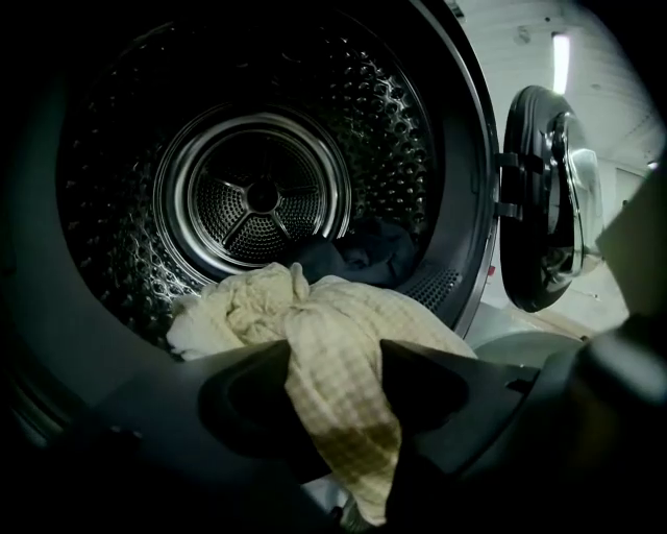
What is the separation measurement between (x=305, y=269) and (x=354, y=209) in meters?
0.354

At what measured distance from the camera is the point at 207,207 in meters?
0.346

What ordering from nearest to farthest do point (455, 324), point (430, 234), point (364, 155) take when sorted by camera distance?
point (455, 324) < point (430, 234) < point (364, 155)

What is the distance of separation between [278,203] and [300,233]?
11.7 centimetres

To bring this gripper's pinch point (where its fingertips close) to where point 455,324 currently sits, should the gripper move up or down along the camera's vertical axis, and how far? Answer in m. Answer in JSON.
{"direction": "down", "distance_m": 0.027}

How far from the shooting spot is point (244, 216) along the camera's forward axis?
403 millimetres

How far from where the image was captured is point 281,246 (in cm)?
48.6

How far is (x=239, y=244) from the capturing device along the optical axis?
16.49 inches

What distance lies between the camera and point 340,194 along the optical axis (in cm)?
50.6

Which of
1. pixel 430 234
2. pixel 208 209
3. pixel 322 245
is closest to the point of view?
pixel 430 234

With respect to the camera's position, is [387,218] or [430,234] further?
[387,218]

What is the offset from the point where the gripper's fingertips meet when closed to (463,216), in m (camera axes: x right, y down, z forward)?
(0.168, -0.121, 0.062)

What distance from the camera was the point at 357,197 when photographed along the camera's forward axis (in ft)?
1.671

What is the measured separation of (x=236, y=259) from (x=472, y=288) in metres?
0.546

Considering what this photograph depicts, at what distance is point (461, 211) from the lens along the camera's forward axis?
0.174 m

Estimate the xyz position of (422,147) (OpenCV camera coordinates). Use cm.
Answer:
(18.8, -24.9, 25.6)

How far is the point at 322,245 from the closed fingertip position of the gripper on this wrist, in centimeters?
20.7

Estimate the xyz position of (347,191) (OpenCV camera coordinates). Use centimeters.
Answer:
(5.0, -26.0, 51.4)

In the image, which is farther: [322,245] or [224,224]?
[224,224]

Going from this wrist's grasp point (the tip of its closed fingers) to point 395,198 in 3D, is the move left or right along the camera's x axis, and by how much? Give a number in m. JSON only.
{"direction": "right", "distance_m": 0.158}

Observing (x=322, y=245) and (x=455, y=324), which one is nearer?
(x=455, y=324)

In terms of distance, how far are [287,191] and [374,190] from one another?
0.266 m

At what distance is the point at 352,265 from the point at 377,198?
253 mm

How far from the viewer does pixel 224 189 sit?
1.166ft

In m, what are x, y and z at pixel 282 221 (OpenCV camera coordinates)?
(-0.156, -0.138, 0.467)

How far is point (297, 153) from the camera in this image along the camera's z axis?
426 millimetres

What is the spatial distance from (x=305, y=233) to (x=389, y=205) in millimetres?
276
